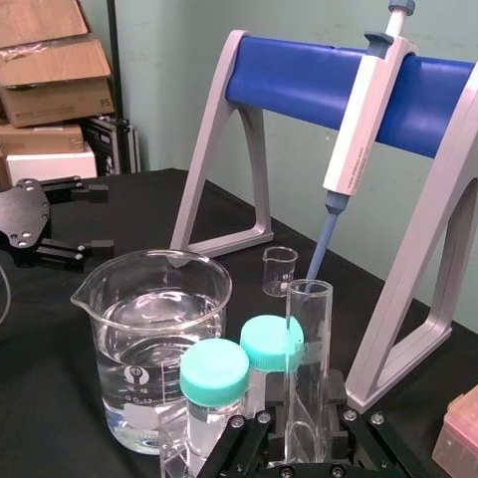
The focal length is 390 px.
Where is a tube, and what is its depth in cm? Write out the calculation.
Pixel: (309, 303)
Endpoints: (285, 371), (327, 372)
Span in pixels = sqrt((327 - 285)^2 + (372 - 371)^2) = 42 px
Actual span: about 1.6 cm
Distance from the camera = focal length * actual span / span in pixels = 390 * 1.6 / 42 = 14.9 cm
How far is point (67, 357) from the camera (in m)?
0.346
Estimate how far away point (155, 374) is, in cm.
23.4
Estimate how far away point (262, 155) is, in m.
0.515
